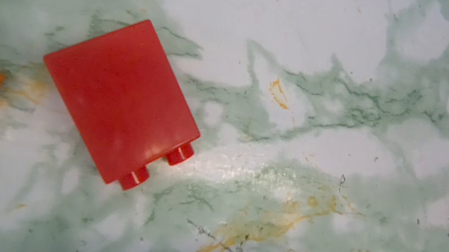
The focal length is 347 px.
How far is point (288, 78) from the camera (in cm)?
14.5
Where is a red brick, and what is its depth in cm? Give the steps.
Location: (122, 101)
Opposite edges: (77, 127), (177, 82)
Span in the image = √((177 - 77)² + (127 - 82)²) = 110 px
True span ≈ 3.2 cm
Distance from the camera = focal length × true span / span in the image = 347 × 3.2 / 110 = 10.1 cm
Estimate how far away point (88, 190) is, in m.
0.115
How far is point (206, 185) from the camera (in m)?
0.131
